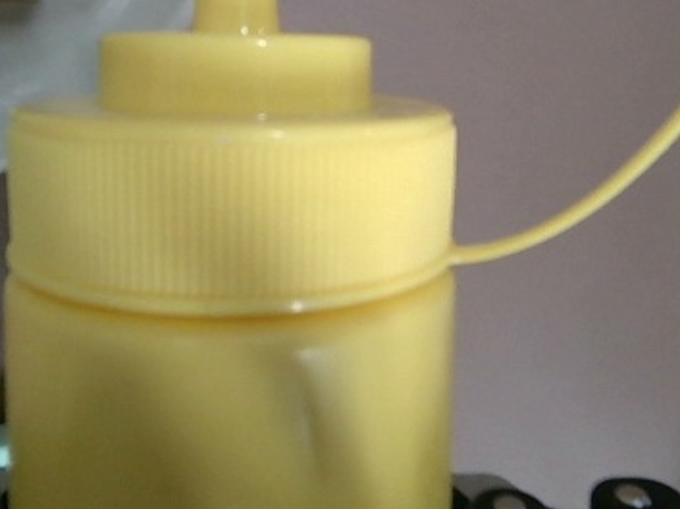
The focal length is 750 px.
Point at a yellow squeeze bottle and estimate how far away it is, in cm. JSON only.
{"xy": [232, 284], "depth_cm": 7.1}
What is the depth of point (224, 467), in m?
0.073
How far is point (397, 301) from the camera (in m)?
0.081
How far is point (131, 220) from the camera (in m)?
0.071
